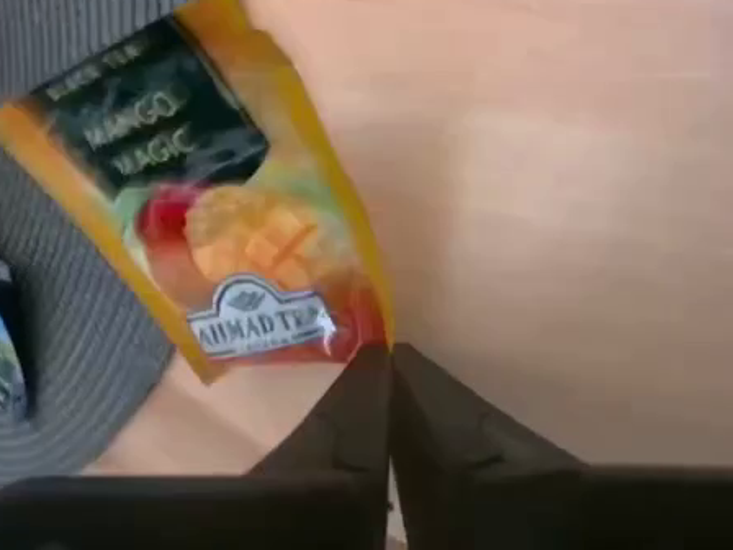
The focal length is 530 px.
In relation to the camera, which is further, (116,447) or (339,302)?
(116,447)

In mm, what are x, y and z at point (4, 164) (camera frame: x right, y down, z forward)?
(-130, -40, 182)

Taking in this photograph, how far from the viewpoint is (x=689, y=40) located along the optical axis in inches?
3.10

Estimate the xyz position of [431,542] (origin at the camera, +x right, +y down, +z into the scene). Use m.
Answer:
(0.009, 0.038, 0.076)

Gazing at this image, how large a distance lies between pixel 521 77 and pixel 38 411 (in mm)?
200

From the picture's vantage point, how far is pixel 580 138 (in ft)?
0.288

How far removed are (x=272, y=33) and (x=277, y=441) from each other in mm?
96

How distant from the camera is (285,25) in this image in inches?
4.50

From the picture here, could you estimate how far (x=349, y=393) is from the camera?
7.9cm

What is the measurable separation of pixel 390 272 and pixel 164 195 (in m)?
0.048

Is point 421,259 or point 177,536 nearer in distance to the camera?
point 177,536

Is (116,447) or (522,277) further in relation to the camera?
(116,447)

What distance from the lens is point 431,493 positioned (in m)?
0.075

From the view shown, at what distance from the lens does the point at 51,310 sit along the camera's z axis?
0.178 meters

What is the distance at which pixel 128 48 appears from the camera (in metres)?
0.100

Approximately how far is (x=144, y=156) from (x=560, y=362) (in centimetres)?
8.8

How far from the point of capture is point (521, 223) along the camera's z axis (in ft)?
0.310
